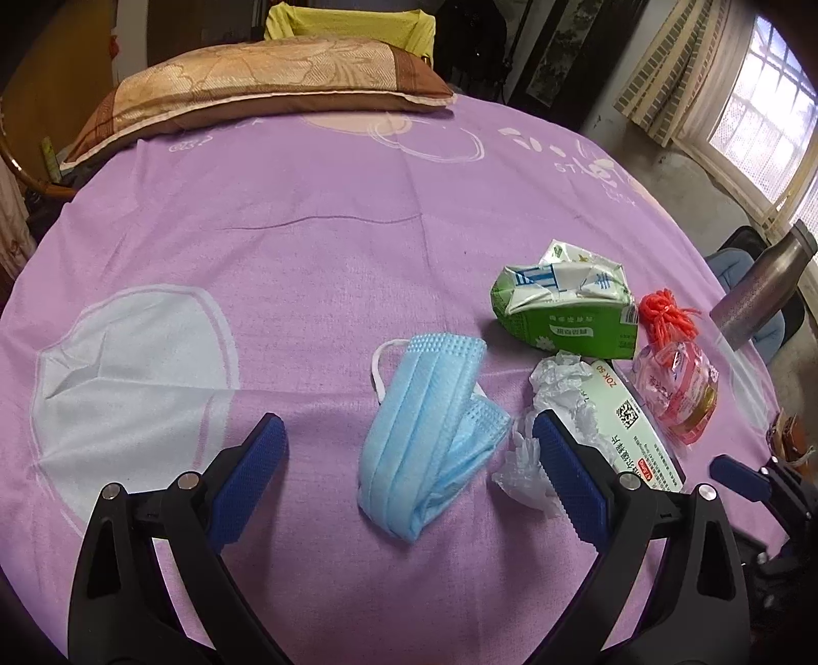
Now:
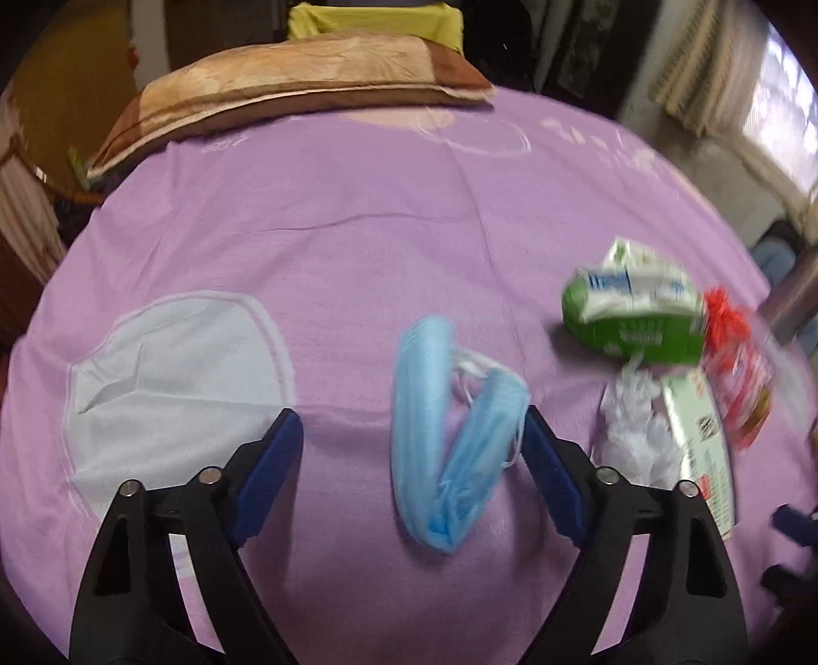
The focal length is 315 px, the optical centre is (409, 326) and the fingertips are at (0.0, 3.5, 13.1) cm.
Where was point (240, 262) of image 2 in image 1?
[196, 258]
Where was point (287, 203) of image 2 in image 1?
[243, 203]
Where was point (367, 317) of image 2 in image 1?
[308, 310]
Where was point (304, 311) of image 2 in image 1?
[252, 305]
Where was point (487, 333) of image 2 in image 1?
[419, 326]
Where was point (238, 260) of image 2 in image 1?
[195, 256]
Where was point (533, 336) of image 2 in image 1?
[464, 329]
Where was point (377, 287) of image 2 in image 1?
[319, 283]
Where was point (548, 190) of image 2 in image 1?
[495, 194]
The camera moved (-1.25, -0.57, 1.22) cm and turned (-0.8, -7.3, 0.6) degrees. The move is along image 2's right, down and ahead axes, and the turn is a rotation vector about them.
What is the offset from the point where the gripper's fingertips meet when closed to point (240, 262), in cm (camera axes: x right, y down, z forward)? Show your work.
In image 1: (196, 258)
Lens distortion: too large to triangulate
Estimated depth ≈ 16.9 cm
Right of the camera ≈ -10.3 cm
Down from the camera ≈ -3.9 cm
From the fingertips = (right, down, depth) - fingertips = (-10.3, -3.9, 16.9) - (0.0, 3.5, 13.1) = (-10.3, -7.4, 3.8) cm
Between the fingers? no
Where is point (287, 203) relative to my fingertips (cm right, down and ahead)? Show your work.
In image 1: (243, 203)
Lens distortion: too large to triangulate
Estimated depth ≈ 20.4 cm
Right of the camera ≈ -8.9 cm
Down from the camera ≈ -8.9 cm
From the fingertips = (right, down, depth) - fingertips = (-8.9, -8.9, 20.4) - (0.0, 3.5, 13.1) = (-8.9, -12.4, 7.3) cm
Between the fingers? no
